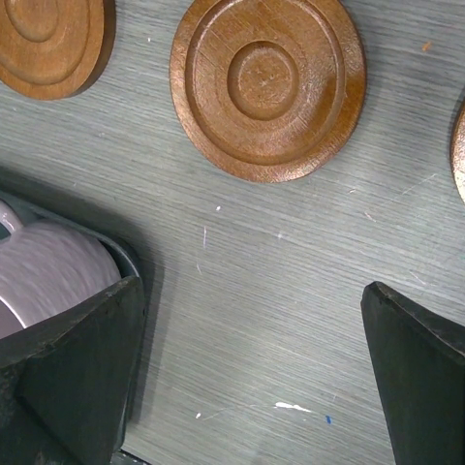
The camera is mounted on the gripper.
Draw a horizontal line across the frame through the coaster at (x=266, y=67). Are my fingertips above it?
No.

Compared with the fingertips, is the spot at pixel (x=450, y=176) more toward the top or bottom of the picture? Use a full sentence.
The spot at pixel (x=450, y=176) is nearer the top of the picture than the fingertips.

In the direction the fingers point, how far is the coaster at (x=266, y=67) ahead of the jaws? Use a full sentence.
The forward distance from the fingertips along the approach axis to the coaster at (x=266, y=67) is 13.2 centimetres.

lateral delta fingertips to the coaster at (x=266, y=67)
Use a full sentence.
The sideways correction needed to align the end effector with the coaster at (x=266, y=67) is 0.7 centimetres right.

